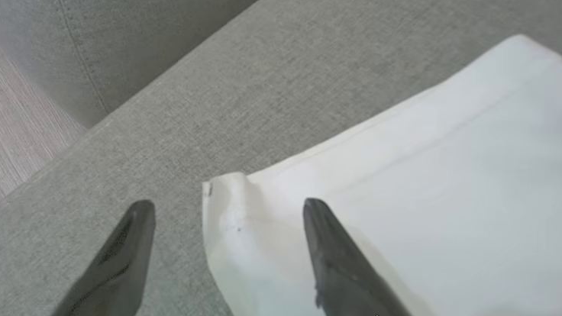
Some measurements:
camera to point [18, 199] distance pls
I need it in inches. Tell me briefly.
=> Roughly 6.3 inches.
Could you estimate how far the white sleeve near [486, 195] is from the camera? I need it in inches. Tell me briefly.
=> About 5.3 inches from the camera.
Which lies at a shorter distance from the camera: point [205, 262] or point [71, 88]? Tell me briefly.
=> Point [205, 262].
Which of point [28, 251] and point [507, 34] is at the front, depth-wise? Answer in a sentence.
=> Point [28, 251] is closer to the camera.
